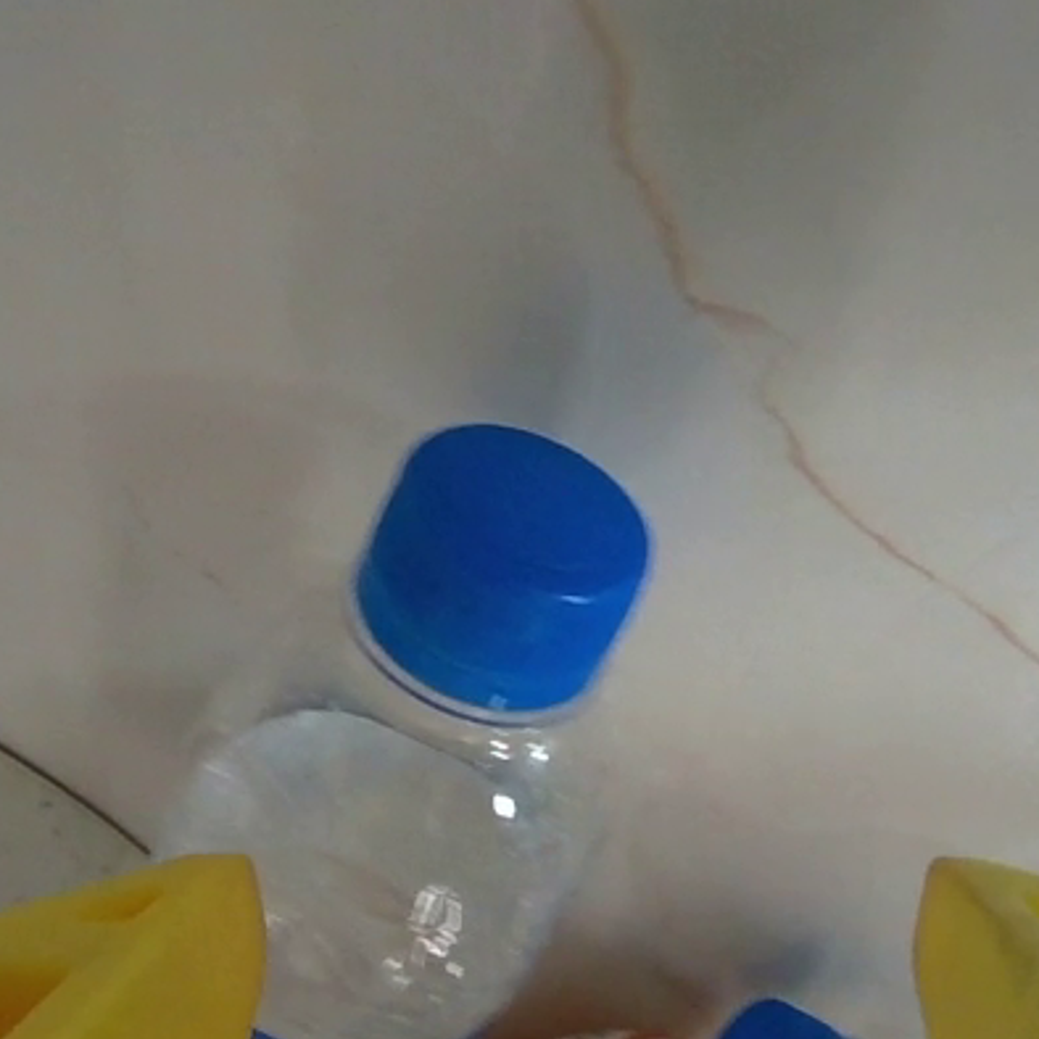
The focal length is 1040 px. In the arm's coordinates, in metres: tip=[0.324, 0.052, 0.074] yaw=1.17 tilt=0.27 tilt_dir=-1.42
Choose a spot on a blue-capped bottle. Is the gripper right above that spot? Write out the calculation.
Blue-capped bottle: pixel (431, 802)
Going straight down, the gripper lands at: (689, 545)
Offset right in the picture ≈ -0.022 m
Offset up in the picture ≈ -0.012 m
Picture right, in the arm's axes = (cos(yaw), sin(yaw)) = (cos(1.17), sin(1.17)) = (0.390, 0.921)
Picture up, in the arm's axes = (-sin(yaw), cos(yaw)) = (-0.921, 0.390)
Move = offset right × picture right + offset up × picture up = -0.022 × (0.390, 0.921) + (-0.012) × (-0.921, 0.390) = (0.002, -0.025) m
Target = tip + move = (0.324, 0.052) + (0.002, -0.025) = (0.326, 0.027) m
Length of the move = √(0.002² + (-0.025)²) = 0.025 m
Lined up (within 0.02 m)? 0.025 ≥ 0.02, so no
